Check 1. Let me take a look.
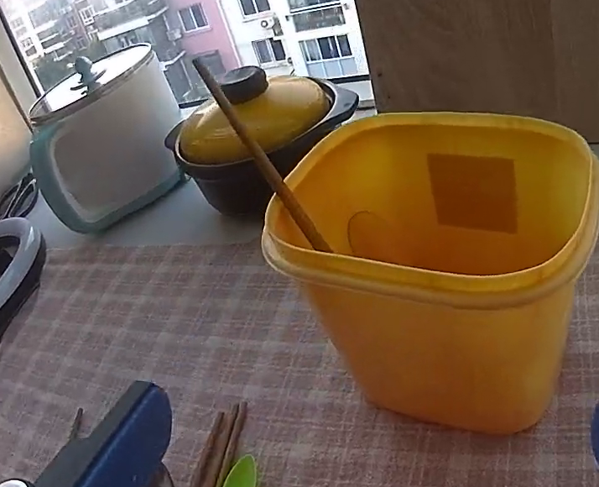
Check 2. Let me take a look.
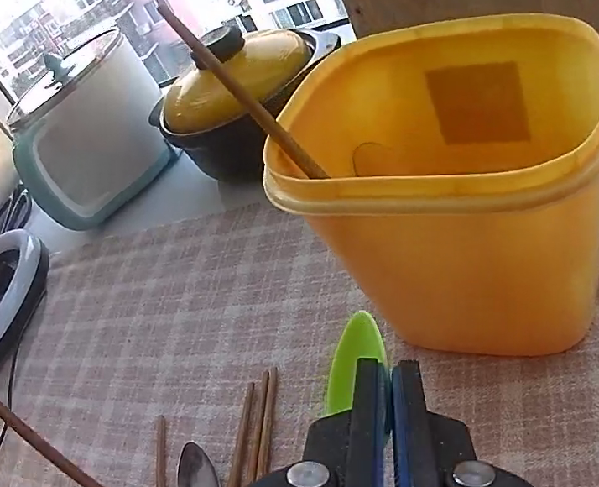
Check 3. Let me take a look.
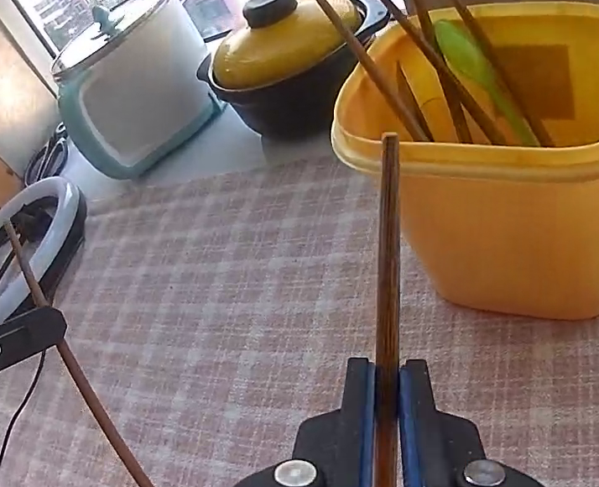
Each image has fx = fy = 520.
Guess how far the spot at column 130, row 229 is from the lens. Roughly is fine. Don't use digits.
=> Twenty inches
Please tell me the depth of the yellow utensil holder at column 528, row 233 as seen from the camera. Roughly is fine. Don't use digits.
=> Eight inches
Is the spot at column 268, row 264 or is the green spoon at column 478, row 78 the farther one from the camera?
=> The spot at column 268, row 264
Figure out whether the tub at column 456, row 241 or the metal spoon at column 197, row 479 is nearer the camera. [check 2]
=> The tub
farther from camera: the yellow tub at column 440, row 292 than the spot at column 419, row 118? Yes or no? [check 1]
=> No
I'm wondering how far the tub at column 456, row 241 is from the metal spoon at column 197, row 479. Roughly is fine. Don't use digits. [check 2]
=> Eight inches
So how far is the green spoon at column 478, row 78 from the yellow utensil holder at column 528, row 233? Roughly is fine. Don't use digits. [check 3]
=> Four inches
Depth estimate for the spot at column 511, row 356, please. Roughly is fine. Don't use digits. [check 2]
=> Ten inches
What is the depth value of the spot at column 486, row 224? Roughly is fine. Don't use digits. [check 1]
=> Eleven inches
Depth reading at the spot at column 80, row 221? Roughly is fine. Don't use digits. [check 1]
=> Twenty-one inches
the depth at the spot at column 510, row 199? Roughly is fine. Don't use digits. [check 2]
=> Six inches
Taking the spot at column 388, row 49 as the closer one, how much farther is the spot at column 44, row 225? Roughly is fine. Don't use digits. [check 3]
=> Thirteen inches
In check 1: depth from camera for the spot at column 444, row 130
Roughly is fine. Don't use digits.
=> Ten inches
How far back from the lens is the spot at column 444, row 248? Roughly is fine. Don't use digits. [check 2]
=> Seven inches
